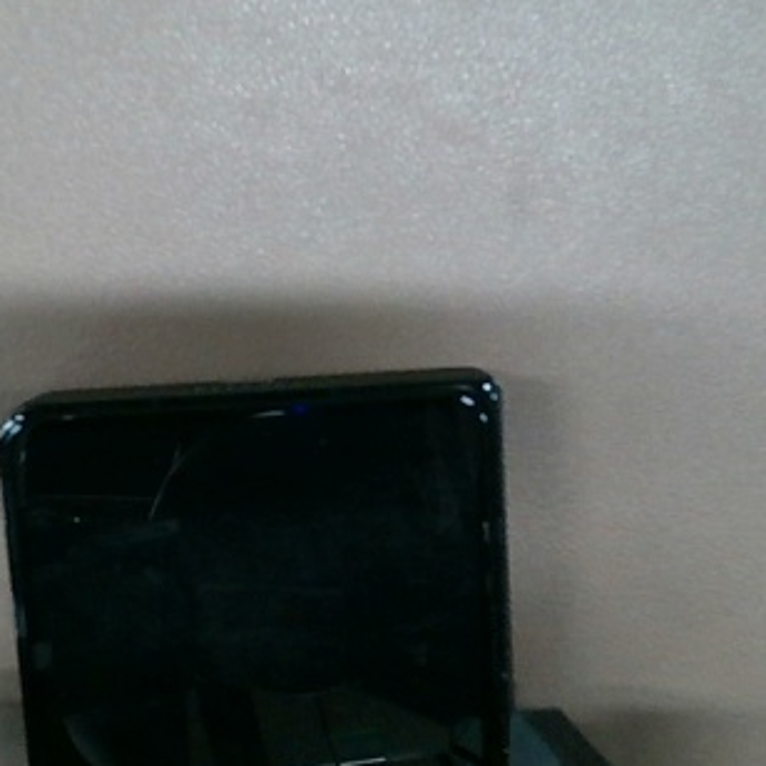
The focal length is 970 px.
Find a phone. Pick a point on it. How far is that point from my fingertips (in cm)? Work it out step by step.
Where the fingertips would meet: pixel (238, 711), depth ≈ 16.4 cm
Phone: pixel (259, 570), depth ≈ 13.2 cm
Ahead = object depth - fingertip depth = 13.2 - 16.4 = -3.2 cm
Right of the fingertips ≈ 0.5 cm
Down from the fingertips ≈ -3.2 cm
Total distance = √(ahead² + right² + down²) = √((-3.2)² + 0.5² + (-3.2)²) = 4.6 cm
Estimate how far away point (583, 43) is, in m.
0.14
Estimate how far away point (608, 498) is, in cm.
14.6
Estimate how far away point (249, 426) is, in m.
0.13
